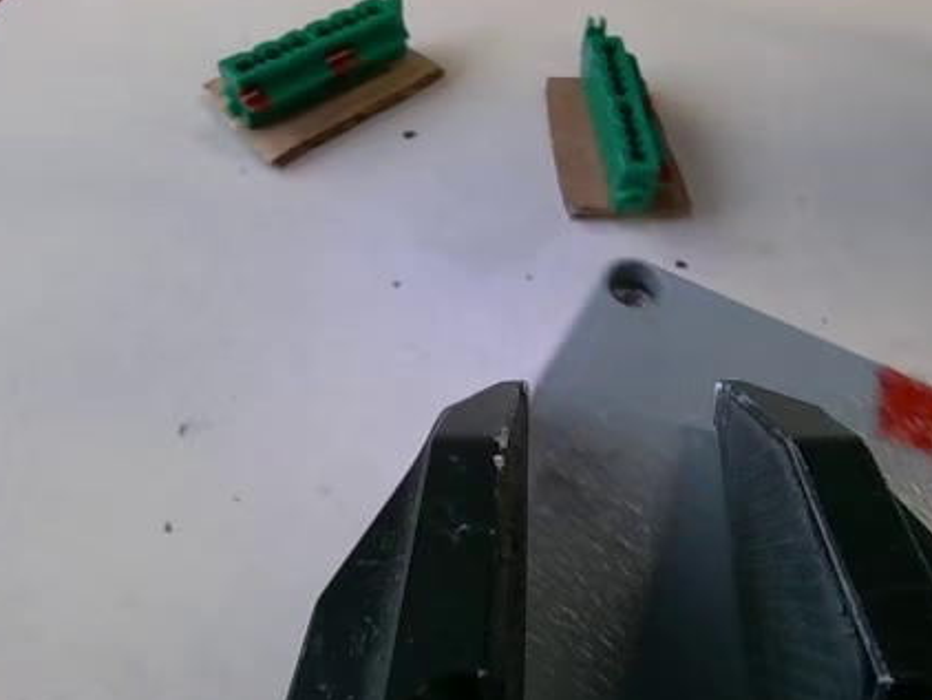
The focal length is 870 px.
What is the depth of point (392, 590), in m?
0.066
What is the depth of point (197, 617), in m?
0.131
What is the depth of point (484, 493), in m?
0.072
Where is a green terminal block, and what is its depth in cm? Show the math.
Location: (294, 71)
Opposite edges: (303, 27), (334, 93)
Apparent size = √((334 − 303)² + (93 − 27)²) = 73 px
Real size ≈ 1.5 cm
Distance = focal length × real size / apparent size = 870 × 1.5 / 73 = 17.9 cm
